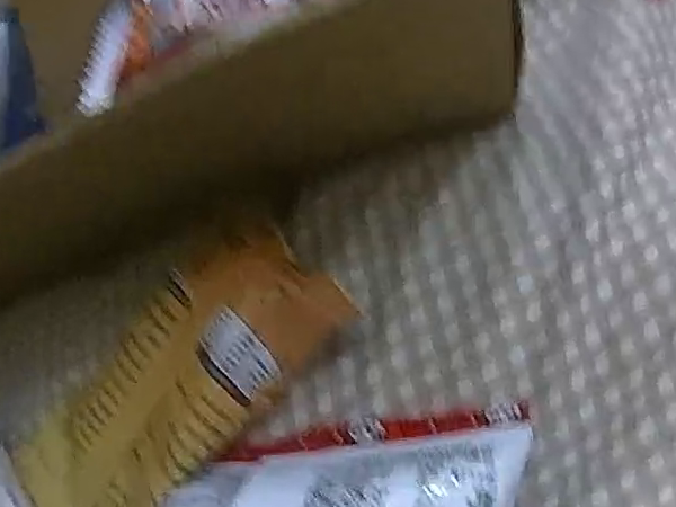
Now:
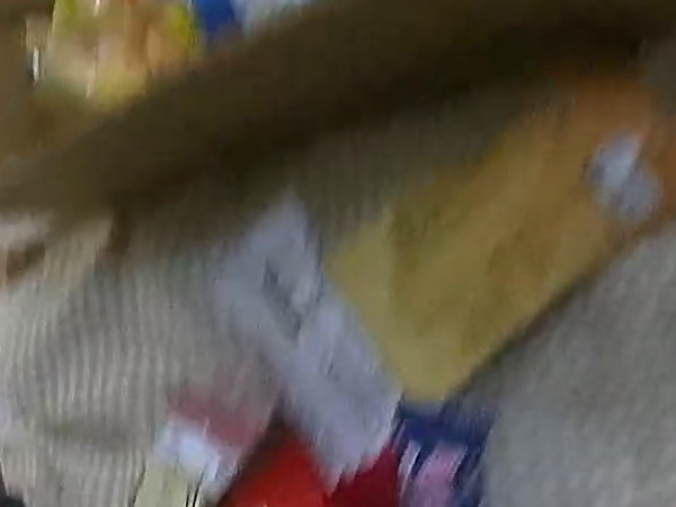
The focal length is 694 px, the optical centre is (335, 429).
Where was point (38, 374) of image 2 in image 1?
out of view
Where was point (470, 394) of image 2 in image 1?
out of view
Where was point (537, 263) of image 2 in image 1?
[178, 442]
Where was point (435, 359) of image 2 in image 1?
out of view
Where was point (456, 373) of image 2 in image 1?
out of view
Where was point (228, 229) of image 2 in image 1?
out of view
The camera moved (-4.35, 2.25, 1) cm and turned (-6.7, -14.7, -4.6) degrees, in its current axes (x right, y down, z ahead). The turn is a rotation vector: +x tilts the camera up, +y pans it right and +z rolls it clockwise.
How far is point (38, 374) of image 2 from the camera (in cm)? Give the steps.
In image 1: out of view, so can't triangulate
Estimated depth ~ 27.1 cm
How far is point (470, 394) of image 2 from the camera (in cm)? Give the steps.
In image 1: out of view, so can't triangulate
Estimated depth ~ 18.1 cm
